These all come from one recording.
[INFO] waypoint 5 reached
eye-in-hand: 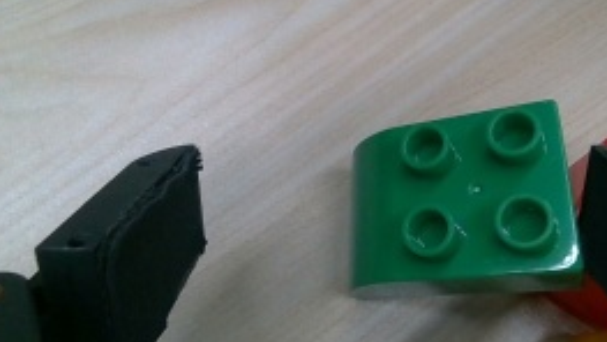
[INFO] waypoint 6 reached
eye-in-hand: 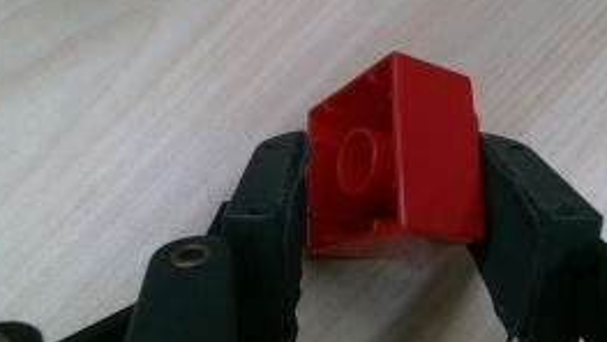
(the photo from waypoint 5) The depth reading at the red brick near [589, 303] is 11.0 cm.
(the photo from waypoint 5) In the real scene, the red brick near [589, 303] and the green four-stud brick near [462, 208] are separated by 3.9 cm, point to point.
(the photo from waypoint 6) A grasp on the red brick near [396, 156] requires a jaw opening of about 3.1 cm.
